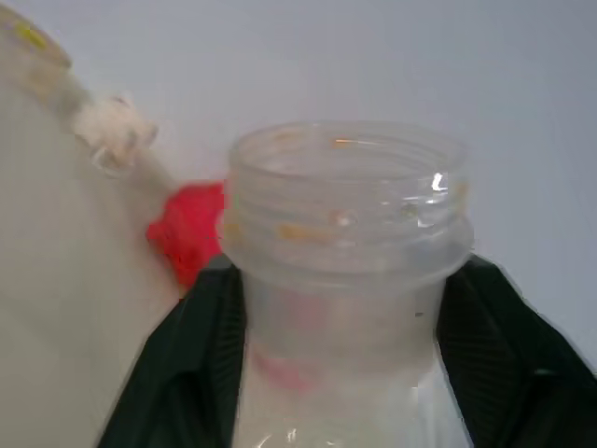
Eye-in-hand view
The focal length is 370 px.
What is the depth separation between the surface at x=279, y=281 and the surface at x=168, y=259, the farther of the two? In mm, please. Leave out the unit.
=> 353
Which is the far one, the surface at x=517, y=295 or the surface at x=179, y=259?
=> surface at x=179, y=259
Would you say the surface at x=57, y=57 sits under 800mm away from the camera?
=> yes
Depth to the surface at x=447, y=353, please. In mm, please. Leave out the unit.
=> 79
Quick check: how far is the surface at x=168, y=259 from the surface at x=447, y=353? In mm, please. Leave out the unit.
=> 391
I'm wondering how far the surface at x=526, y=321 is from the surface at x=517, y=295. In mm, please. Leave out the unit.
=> 6
